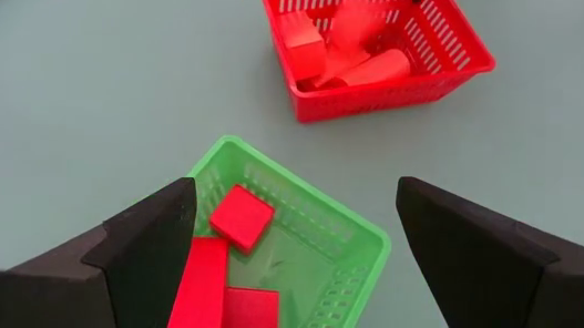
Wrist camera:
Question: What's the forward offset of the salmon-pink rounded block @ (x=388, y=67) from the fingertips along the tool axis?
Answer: 19 cm.

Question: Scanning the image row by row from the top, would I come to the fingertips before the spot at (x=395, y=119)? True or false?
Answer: False.

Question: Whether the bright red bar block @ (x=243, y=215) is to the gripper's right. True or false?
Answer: False.

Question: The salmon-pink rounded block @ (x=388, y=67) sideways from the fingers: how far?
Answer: 9 cm to the right.

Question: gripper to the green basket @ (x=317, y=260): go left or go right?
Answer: Right.

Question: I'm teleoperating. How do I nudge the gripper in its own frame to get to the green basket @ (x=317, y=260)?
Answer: 2 cm to the right, 11 cm down and 10 cm forward.

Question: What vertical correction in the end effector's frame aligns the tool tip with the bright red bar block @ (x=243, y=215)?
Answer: 7 cm down.

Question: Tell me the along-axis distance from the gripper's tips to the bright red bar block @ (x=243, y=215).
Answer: 9 cm.

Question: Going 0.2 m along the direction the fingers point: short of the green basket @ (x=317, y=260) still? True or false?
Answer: False.

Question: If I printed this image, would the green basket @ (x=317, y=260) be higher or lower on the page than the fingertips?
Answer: Lower.

